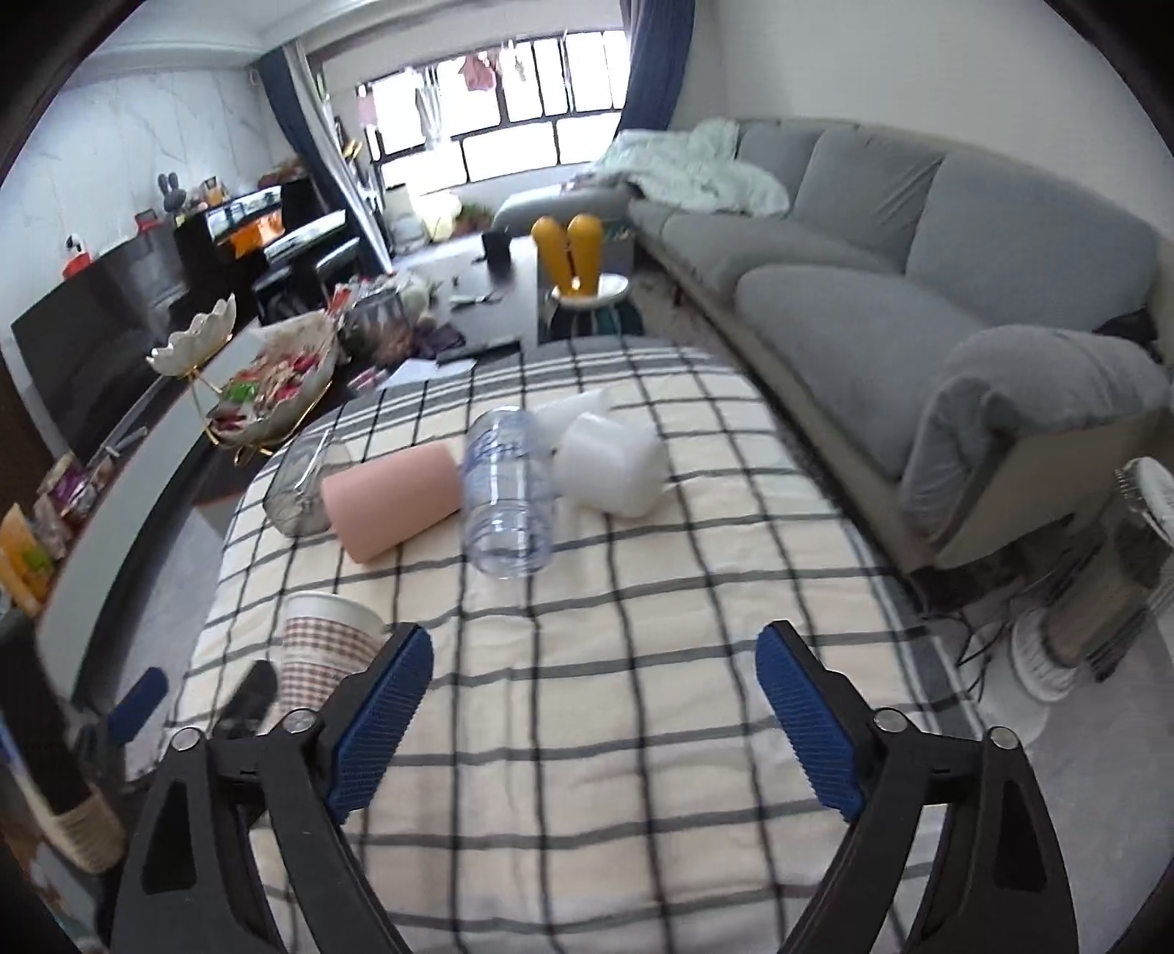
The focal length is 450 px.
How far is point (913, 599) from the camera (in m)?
0.714
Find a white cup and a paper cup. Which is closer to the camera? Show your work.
White cup: at (609, 465), depth ≈ 30.6 cm
Paper cup: at (332, 637), depth ≈ 22.8 cm
Depths: 22.8 < 30.6
Closer: paper cup
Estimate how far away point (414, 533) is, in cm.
33.9
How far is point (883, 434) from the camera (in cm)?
57.7
